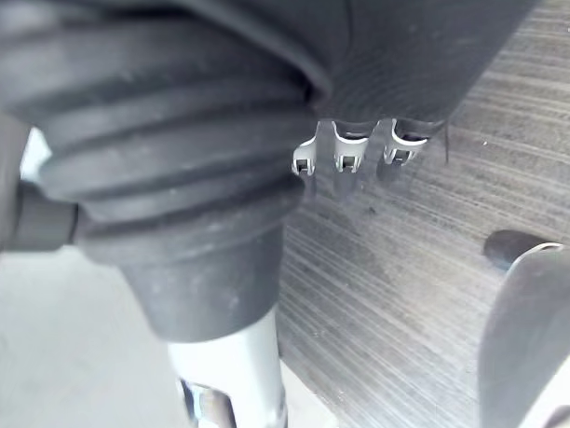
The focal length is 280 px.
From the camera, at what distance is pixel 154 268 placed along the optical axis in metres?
0.078

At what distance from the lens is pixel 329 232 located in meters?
0.692

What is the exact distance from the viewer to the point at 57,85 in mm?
54

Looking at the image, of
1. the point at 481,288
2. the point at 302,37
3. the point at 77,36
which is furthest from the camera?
the point at 481,288

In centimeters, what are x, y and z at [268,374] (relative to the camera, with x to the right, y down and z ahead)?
(-0.6, 5.6, 9.8)

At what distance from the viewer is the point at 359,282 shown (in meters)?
0.654

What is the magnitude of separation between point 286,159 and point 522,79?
63.5 centimetres

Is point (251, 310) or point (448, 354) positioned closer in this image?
point (251, 310)

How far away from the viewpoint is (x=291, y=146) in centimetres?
7.3

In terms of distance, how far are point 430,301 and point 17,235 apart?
63.8cm

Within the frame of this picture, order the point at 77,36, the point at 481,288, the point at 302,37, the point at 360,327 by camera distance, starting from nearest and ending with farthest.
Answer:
1. the point at 77,36
2. the point at 302,37
3. the point at 481,288
4. the point at 360,327

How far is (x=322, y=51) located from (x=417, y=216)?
57.6 cm

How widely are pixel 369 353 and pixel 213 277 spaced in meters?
0.676

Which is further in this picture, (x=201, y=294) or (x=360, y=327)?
(x=360, y=327)

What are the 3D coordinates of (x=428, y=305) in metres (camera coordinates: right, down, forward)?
(0.293, 0.186, 0.578)

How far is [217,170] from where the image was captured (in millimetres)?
63

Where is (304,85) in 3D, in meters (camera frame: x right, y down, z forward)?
(0.005, -0.030, 0.067)

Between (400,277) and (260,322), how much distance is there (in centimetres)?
58.5

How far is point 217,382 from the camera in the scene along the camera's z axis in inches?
3.63

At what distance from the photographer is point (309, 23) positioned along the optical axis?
74 mm

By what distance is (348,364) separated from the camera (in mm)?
671

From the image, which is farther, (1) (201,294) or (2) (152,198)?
(1) (201,294)

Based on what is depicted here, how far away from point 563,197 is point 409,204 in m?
0.234
